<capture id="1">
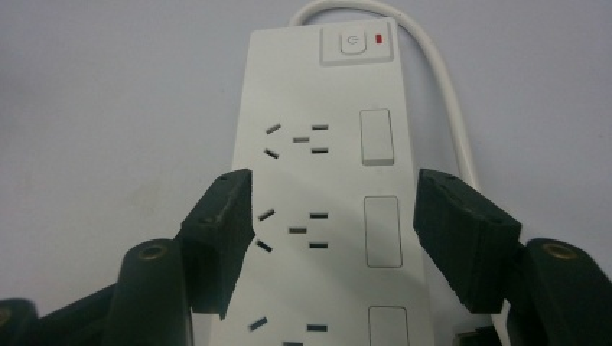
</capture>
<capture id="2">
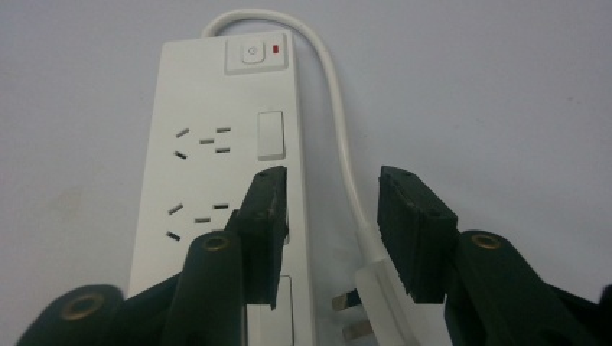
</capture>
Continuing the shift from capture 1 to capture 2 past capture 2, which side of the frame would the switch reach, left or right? Left
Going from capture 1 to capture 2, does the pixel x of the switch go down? Yes
